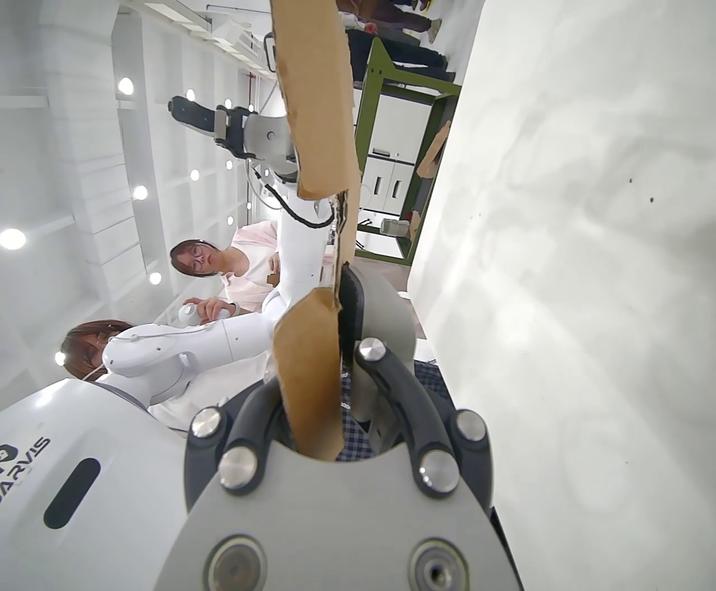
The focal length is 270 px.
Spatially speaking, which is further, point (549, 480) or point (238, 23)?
point (238, 23)

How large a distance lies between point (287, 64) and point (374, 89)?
970 mm

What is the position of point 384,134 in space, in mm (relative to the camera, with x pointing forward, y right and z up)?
(1519, 208, 866)

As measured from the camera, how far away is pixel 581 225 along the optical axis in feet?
0.71

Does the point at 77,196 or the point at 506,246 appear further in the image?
the point at 77,196

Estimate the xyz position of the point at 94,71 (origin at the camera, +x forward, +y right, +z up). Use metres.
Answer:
(3.090, -3.242, 2.732)

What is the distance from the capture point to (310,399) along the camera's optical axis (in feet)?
0.27

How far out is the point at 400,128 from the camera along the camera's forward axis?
56.61 inches

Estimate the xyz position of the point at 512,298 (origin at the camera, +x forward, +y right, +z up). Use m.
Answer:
(0.301, 0.189, -0.015)

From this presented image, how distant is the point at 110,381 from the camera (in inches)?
16.07

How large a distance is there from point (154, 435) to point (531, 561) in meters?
0.44

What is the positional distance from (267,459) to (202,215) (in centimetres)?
653.5

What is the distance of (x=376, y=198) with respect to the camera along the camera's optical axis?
5.842 ft

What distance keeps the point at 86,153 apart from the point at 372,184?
396.6 centimetres

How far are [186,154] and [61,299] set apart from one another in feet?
10.24

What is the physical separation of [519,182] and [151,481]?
55.9 centimetres

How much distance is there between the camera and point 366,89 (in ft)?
2.77

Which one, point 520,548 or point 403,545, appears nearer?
point 403,545

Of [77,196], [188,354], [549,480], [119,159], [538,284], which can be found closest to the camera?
[549,480]

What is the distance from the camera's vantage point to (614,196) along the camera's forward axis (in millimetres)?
189

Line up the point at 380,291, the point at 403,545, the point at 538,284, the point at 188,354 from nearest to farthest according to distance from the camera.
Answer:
the point at 403,545
the point at 380,291
the point at 538,284
the point at 188,354

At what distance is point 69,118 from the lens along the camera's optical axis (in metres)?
2.95

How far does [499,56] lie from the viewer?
0.37m
